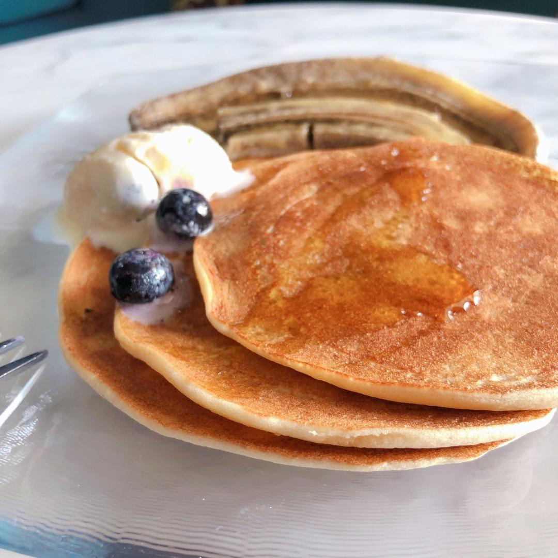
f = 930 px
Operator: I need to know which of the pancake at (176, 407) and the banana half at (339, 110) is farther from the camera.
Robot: the banana half
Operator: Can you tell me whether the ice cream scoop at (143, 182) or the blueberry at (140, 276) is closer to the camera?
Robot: the blueberry
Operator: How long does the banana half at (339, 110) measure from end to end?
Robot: 126 mm
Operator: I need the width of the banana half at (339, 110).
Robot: 27 mm
